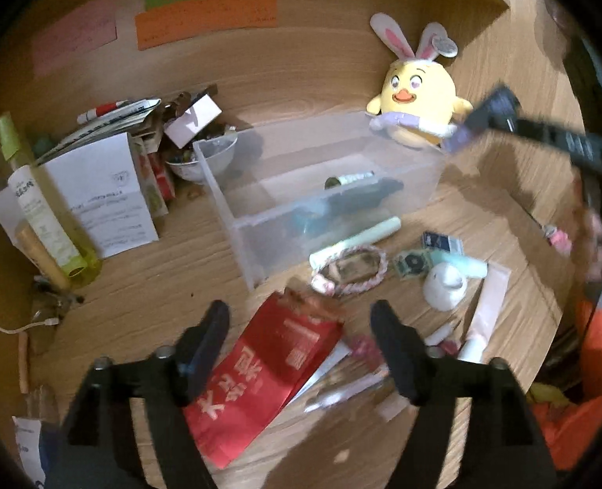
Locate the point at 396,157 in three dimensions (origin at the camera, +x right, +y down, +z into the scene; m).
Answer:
(0.137, -0.125, 0.310)

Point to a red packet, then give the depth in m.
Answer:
[273,372], 0.135 m

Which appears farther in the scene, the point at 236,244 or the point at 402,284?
the point at 402,284

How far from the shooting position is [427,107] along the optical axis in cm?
31.2

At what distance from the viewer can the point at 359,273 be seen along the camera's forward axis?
0.206 meters

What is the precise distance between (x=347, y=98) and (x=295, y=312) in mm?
421

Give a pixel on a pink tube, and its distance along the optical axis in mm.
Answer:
[487, 306], 168 mm

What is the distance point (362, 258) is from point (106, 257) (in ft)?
0.974

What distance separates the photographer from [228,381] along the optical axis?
0.136 m

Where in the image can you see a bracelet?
(352, 269)

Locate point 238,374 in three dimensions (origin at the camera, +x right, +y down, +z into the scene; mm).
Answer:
(-41, 86, 139)

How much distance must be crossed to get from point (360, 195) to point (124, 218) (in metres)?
0.243

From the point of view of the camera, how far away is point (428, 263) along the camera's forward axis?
0.207 metres

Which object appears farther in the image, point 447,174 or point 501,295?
point 447,174

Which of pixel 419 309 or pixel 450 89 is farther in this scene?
pixel 450 89

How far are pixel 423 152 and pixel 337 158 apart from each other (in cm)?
13.8

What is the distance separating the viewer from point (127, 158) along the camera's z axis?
0.171 m

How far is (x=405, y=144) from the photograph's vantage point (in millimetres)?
287

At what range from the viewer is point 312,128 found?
0.302 metres

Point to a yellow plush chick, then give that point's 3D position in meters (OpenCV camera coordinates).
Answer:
(416, 102), at (0.194, -0.236, 0.317)

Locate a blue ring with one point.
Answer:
(307, 222)

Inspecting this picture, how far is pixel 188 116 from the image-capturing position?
0.244 metres

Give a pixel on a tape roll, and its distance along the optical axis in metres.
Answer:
(444,286), 0.173 metres
